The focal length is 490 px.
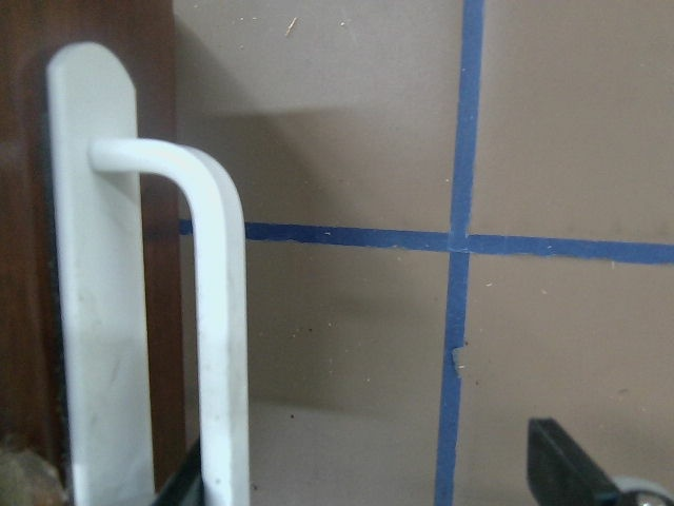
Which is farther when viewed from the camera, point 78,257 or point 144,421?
point 144,421

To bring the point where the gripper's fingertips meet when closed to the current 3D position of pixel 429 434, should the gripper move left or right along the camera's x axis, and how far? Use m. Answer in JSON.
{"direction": "right", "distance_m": 0.036}

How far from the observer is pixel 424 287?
0.251m

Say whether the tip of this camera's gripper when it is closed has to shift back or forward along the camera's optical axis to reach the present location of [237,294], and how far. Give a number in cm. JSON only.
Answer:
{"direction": "back", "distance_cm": 4.2}

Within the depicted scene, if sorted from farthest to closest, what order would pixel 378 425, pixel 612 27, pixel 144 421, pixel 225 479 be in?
pixel 378 425
pixel 612 27
pixel 144 421
pixel 225 479

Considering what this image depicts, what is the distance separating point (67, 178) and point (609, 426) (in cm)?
25.3

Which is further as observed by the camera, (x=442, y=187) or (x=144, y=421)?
(x=442, y=187)

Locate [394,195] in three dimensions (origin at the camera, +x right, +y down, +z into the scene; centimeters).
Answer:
(2.8, -3.0, 24.9)

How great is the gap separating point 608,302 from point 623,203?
0.047m

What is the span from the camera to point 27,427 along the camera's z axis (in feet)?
0.410

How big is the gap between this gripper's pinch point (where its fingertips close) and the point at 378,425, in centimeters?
10.9

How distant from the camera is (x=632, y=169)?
0.224 m

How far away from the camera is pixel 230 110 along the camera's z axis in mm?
264

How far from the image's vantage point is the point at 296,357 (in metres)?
0.270

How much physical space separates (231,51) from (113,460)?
0.685 ft

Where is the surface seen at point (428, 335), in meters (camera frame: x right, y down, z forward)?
(0.046, 0.042, 0.253)

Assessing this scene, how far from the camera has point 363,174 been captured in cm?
25.2

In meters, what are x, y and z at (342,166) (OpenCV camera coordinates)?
(0.002, -0.046, 0.254)

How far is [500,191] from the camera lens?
23.8cm

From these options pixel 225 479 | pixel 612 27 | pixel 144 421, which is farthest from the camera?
pixel 612 27

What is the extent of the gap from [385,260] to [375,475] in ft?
0.389

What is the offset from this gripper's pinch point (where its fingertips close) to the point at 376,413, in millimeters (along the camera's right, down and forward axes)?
(8, 28, 103)

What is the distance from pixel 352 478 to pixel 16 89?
0.788ft

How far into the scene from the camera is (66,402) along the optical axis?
0.127 m

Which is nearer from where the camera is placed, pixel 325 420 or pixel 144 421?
pixel 144 421

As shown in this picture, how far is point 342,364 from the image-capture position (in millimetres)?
265

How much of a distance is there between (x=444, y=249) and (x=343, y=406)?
0.102 metres
